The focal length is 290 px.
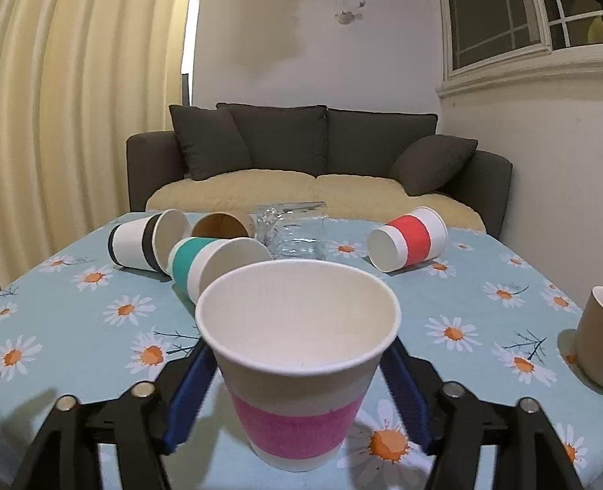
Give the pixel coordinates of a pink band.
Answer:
[297,433]

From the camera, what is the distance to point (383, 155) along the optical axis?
124.1 centimetres

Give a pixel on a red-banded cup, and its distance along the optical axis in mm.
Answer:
(409,244), 315 mm

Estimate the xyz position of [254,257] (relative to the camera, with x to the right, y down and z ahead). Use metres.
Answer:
(-0.037, 0.010, 0.227)

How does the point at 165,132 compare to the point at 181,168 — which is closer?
the point at 165,132

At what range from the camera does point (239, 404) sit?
0.10m

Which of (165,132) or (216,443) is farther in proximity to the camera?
(165,132)

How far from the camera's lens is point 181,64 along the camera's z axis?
4.501 feet

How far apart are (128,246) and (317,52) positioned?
146.0 cm

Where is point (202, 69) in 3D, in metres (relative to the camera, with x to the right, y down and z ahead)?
(-0.557, -1.018, 1.345)

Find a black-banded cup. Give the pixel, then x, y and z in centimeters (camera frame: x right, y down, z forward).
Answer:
(144, 247), at (-16.5, 0.0, 26.8)

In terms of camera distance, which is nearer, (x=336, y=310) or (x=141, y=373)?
(x=336, y=310)

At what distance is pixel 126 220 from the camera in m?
0.50

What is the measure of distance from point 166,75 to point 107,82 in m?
0.54

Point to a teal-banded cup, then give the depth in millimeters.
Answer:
[212,268], 201 millimeters

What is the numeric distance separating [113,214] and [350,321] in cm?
122.5

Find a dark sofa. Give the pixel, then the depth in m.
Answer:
[318, 163], 1.314 m

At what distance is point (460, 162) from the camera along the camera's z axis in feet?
2.93

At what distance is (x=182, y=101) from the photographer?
4.871ft

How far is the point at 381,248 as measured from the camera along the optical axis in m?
0.33

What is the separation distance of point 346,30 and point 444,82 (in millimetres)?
590

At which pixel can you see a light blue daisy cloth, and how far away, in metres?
(462,288), 0.301 metres

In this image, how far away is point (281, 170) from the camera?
50.15 inches
